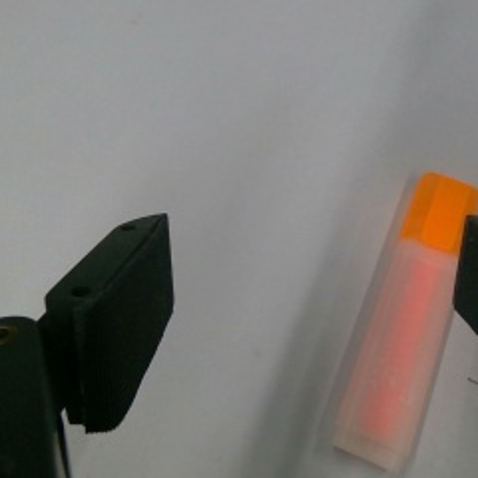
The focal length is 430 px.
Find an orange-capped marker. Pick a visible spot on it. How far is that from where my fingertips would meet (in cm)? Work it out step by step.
Where the fingertips would meet: pixel (324, 268), depth ≈ 11.4 cm
Orange-capped marker: pixel (385, 401), depth ≈ 14.7 cm
Ahead = object depth - fingertip depth = 14.7 - 11.4 = 3.3 cm
Right of the fingertips ≈ 2.4 cm
Down from the fingertips ≈ 4.8 cm
Straight-line distance = √(ahead² + right² + down²) = √(3.3² + 2.4² + 4.8²) = 6.3 cm
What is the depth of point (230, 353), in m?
0.16
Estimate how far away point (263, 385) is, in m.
0.16
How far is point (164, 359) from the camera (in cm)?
16.2
